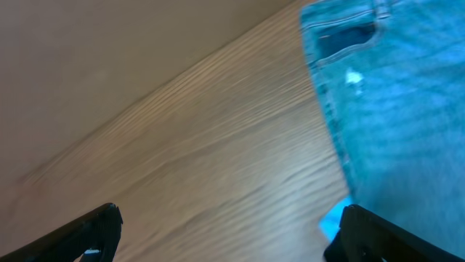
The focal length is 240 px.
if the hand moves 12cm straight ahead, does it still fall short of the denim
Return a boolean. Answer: true
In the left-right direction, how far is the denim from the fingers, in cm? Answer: 19.3 right
